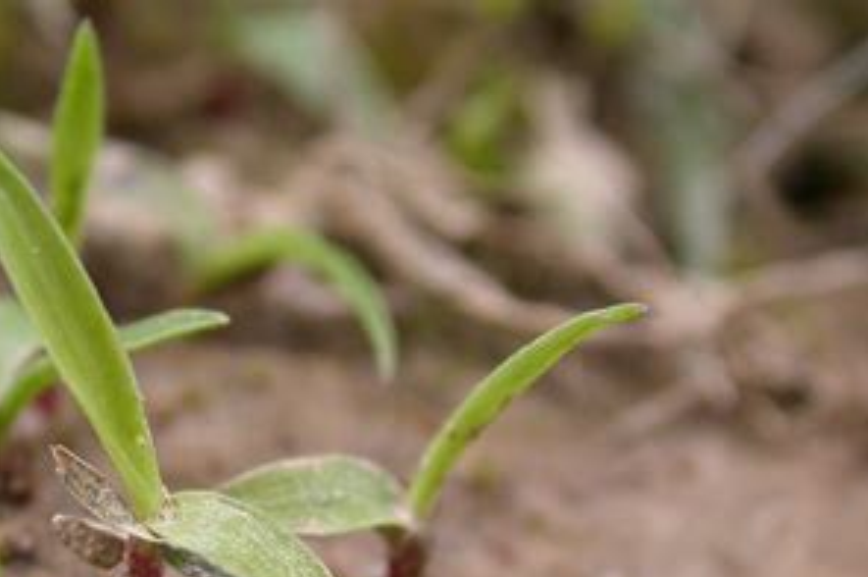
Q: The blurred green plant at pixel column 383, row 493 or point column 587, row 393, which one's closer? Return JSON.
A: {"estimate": "blurred green plant at pixel column 383, row 493"}
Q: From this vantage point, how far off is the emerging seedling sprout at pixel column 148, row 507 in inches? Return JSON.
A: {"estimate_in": 4.4}
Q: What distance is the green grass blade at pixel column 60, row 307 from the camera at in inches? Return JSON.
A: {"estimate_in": 4.4}
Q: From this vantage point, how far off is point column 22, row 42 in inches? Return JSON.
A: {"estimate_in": 6.3}
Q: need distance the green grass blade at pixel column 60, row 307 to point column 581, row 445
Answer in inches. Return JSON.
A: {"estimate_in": 1.8}
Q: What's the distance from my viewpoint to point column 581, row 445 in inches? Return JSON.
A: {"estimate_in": 5.8}
